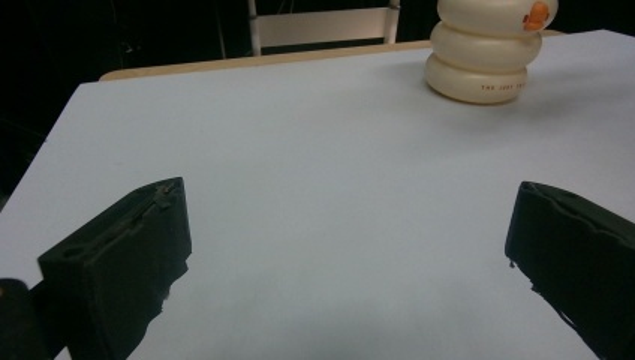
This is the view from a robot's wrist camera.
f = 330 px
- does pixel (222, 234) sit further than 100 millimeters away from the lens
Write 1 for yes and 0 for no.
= 1
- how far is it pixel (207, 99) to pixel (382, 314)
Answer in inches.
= 10.7
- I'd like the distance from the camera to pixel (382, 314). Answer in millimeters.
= 155
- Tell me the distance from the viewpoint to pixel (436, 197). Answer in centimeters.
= 21.9
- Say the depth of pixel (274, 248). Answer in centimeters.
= 18.5
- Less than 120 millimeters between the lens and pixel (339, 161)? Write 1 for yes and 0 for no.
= 0
